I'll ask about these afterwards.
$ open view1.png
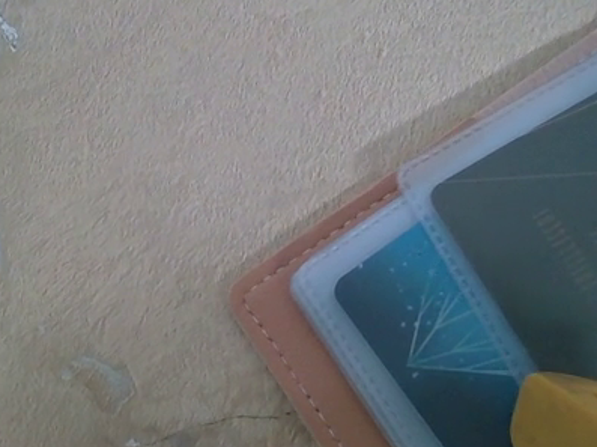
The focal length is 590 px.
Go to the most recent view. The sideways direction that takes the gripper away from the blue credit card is left.
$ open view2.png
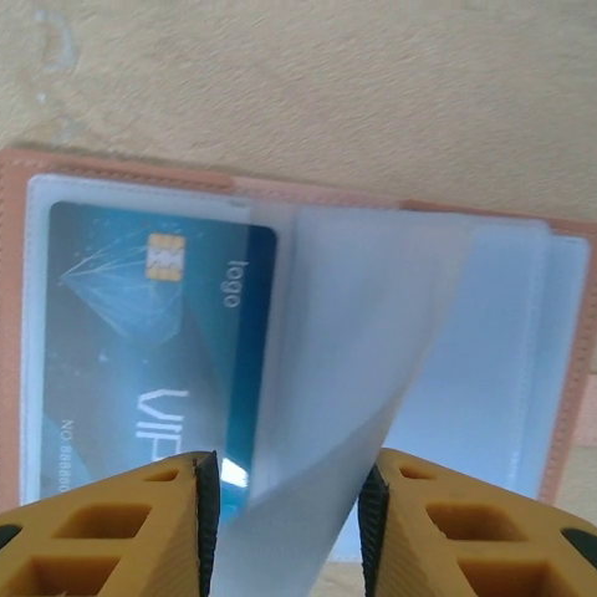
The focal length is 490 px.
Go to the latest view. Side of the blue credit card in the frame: left.
